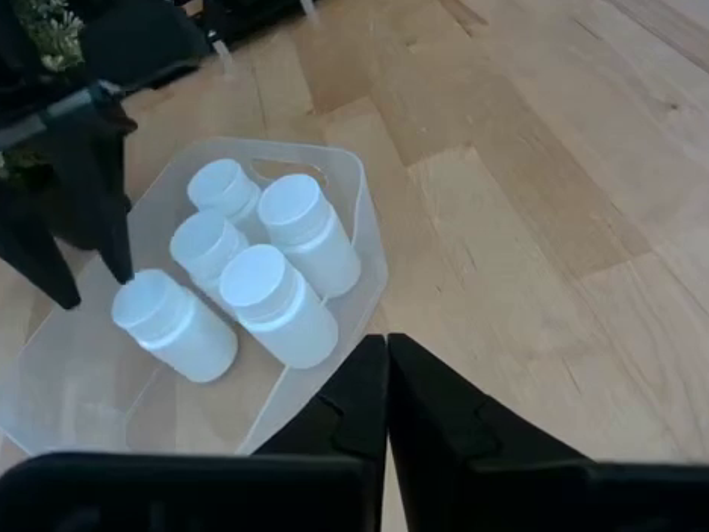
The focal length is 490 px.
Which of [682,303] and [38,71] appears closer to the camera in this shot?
[38,71]

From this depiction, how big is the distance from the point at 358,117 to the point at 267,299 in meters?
0.222

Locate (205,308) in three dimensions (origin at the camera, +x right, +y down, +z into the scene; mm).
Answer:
(-84, 24, 272)

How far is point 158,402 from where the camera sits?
298 millimetres

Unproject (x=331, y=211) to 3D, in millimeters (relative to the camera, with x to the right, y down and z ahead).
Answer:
(-13, -29, 266)

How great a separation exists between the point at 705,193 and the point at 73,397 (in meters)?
0.401

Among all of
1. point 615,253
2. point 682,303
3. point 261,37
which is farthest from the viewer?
point 261,37

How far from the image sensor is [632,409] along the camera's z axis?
21.8cm

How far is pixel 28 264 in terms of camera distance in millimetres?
218

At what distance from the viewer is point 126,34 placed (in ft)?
0.613

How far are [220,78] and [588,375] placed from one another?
45.1 centimetres

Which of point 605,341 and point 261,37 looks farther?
point 261,37

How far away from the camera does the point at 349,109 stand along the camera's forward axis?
408 mm

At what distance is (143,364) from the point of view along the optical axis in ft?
1.050

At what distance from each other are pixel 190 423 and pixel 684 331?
0.260 m

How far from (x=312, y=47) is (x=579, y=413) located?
409 millimetres

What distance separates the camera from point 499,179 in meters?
0.316

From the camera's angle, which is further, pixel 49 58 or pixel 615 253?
pixel 49 58

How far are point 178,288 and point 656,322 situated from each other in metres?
0.236

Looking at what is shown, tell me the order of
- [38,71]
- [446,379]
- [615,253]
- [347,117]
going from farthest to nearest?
[347,117] > [615,253] > [38,71] > [446,379]

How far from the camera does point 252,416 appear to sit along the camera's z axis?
27.3 centimetres

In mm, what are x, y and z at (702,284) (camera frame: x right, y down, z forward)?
(164, 9, 240)

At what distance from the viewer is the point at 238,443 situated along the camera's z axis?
266 mm
